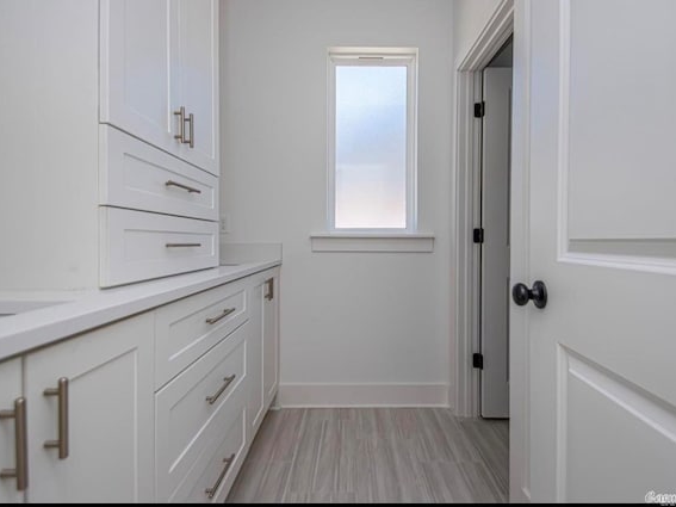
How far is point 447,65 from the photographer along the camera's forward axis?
2036mm

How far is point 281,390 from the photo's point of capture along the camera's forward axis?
2052 mm

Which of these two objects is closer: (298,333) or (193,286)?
(193,286)

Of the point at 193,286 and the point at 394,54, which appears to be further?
the point at 394,54

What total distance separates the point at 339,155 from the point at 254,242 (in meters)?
0.73

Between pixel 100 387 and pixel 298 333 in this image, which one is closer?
pixel 100 387

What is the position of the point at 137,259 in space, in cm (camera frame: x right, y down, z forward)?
(-55, 2, 96)

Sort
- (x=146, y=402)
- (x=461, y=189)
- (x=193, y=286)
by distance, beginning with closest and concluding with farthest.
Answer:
1. (x=146, y=402)
2. (x=193, y=286)
3. (x=461, y=189)

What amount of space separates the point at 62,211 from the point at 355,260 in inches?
57.6

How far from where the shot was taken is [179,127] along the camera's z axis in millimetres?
1185

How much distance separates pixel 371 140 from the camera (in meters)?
2.14

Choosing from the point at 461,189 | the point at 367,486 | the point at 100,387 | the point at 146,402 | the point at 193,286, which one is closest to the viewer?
the point at 100,387

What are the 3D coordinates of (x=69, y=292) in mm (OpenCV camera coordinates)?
(-627, 92, 820)

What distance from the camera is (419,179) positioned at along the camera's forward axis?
81.3 inches

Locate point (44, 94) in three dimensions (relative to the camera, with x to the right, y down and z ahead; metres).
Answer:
(-0.69, -0.38, 0.83)

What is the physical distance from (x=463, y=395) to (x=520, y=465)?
2.66ft

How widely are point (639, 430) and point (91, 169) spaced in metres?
1.21

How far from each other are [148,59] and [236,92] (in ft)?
3.59

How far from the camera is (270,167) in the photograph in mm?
2063

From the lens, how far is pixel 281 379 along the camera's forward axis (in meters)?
2.07

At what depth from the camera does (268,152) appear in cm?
206

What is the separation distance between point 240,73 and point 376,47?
808 millimetres

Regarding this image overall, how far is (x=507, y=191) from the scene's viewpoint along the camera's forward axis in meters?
1.91
